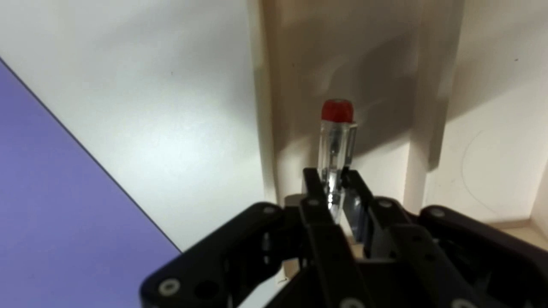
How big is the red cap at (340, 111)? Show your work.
Physical size ≈ 1.5 cm
Endpoints: (321, 111), (352, 111)
Size in pixels = 352 − 321 = 31 px
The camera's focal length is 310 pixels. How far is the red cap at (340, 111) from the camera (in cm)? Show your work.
Distance from the camera = focal length × physical size / size in pixels = 310 × 1.5 / 31 = 15.0 cm
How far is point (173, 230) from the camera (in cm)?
21.1
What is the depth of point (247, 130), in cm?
18.4
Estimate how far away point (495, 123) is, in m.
0.181
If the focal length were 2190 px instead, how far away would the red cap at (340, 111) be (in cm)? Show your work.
Distance from the camera = focal length × physical size / size in pixels = 2190 × 1.5 / 31 = 106.0 cm
